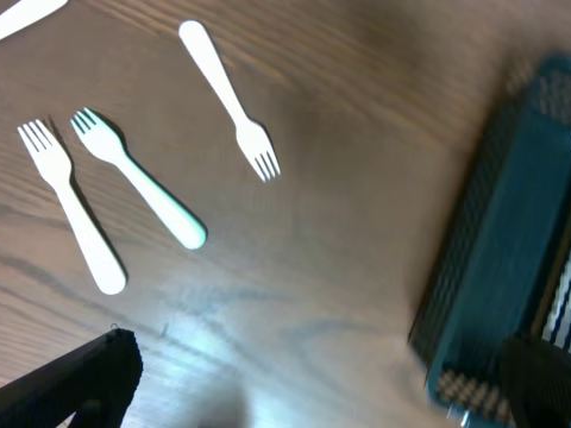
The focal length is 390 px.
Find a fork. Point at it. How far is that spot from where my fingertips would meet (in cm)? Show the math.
Where the fingertips would meet: pixel (310, 351), depth ≈ 9.5 cm
Fork: pixel (48, 153), depth ≈ 33.3 cm
Forward = object depth - fingertip depth = 33.3 - 9.5 = 23.8 cm
Right of the fingertips ≈ -23.1 cm
Down from the fingertips ≈ -8.6 cm
Total distance = √(forward² + right² + down²) = √(23.8² + (-23.1)² + (-8.6)²) = 34.3 cm
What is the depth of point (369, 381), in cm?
36.5
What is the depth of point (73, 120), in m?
0.338
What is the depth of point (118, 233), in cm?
34.1
